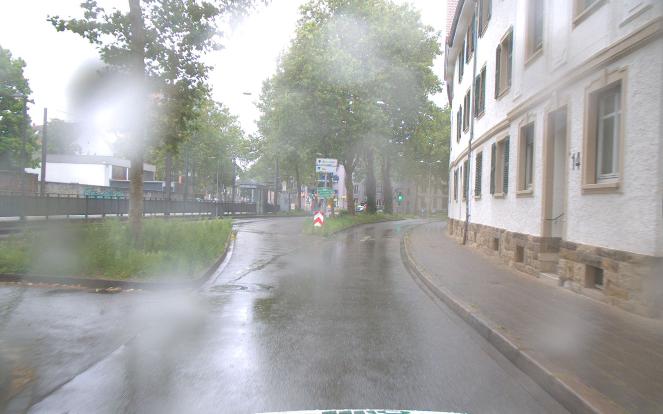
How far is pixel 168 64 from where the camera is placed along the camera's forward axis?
14.9 meters

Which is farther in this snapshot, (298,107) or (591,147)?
(298,107)

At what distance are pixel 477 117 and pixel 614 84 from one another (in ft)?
43.1

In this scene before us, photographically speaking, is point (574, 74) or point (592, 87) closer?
point (592, 87)

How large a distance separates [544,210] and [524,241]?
134 cm

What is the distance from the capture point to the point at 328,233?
29.9 meters

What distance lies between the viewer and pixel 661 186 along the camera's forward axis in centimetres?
746

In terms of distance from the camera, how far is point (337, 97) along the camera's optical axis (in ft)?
123

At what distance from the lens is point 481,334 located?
22.3ft

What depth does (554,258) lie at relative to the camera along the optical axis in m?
11.8

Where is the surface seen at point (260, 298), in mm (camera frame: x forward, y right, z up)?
(8988, -1233, -1466)

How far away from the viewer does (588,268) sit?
9454mm

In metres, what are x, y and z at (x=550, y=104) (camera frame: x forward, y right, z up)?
(11.79, 4.51, 2.01)

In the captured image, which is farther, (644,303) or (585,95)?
(585,95)

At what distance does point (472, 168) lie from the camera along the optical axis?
75.0 feet

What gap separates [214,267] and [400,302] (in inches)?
197

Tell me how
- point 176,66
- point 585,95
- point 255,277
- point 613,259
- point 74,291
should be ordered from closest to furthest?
point 613,259 → point 74,291 → point 585,95 → point 255,277 → point 176,66

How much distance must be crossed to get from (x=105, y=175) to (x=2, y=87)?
1605 cm

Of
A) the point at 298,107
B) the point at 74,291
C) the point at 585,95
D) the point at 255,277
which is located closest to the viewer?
the point at 74,291

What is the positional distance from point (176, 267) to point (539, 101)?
841 cm

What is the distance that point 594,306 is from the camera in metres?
8.10

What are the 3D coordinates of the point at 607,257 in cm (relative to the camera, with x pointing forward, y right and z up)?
(870, 422, -80)

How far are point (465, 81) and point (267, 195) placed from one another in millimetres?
11648
